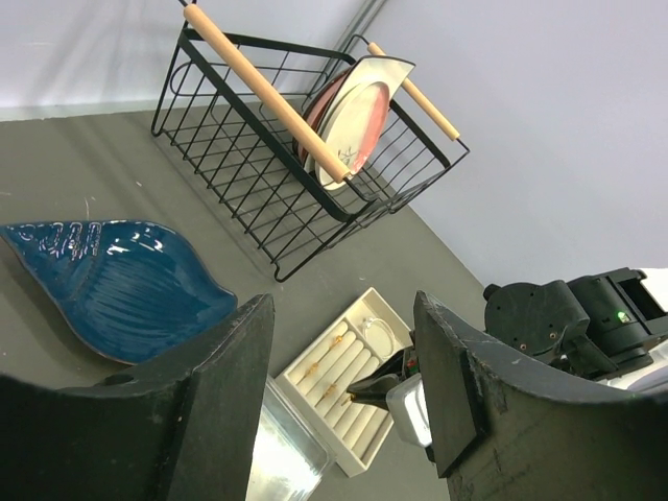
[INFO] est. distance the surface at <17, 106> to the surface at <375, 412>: 55.9 cm
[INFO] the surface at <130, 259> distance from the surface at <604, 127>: 81.2 cm
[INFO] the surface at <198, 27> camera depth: 42.7 cm
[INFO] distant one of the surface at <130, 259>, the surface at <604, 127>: the surface at <604, 127>
